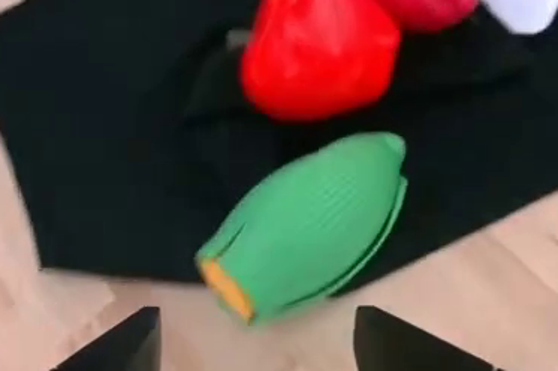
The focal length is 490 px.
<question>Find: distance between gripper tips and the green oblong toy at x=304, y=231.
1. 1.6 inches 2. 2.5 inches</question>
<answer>2.</answer>
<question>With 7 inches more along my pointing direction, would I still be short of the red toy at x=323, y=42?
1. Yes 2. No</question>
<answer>2.</answer>
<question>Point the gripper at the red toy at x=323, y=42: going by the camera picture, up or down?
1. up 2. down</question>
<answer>1.</answer>
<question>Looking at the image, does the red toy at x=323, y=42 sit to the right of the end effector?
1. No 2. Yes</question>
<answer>2.</answer>
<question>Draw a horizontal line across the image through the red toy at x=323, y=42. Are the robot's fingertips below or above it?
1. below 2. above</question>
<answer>1.</answer>
